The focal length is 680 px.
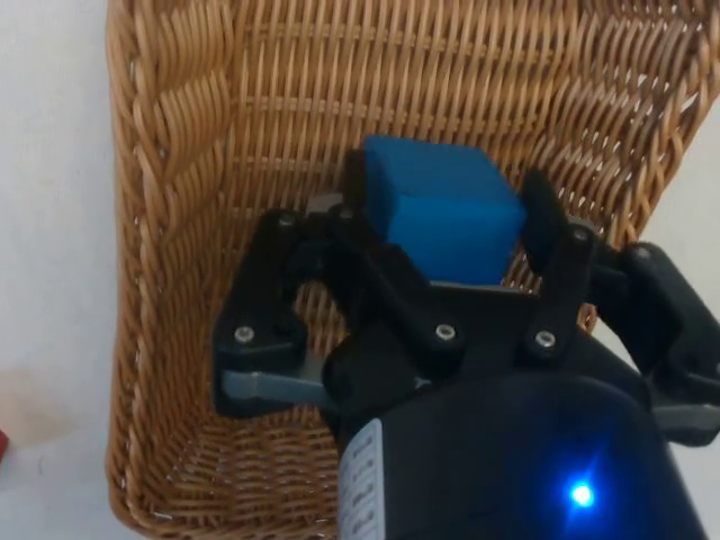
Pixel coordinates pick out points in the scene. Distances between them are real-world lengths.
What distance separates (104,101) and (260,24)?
0.070m

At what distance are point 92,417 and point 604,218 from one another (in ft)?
0.885

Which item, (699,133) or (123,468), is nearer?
(123,468)

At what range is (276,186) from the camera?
0.281 m

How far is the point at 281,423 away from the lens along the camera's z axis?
0.366 meters

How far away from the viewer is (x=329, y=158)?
0.274 meters

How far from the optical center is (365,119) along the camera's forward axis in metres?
0.268

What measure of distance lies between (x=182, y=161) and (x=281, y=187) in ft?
0.176

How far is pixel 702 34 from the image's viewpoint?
222 millimetres

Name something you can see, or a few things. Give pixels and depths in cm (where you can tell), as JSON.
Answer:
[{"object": "woven wicker basket", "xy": [180, 170], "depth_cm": 23.6}, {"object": "blue cube", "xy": [444, 208]}]

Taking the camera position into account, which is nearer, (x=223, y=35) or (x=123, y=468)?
(x=223, y=35)

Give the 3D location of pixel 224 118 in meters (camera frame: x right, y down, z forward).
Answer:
(-0.051, -0.061, 0.254)

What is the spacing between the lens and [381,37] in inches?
9.90

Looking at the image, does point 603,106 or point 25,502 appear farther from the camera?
point 25,502

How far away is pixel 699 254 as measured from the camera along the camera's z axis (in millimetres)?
359

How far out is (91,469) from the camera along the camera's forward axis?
0.382m

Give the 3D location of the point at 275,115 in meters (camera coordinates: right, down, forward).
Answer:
(-0.033, -0.064, 0.262)

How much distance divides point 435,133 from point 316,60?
0.184 feet
